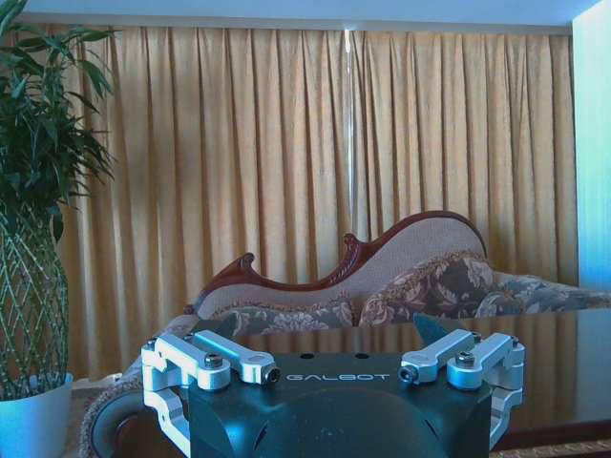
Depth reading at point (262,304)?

I'd estimate 1.81 m.

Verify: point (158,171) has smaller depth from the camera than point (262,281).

no

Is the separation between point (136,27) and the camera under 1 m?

no

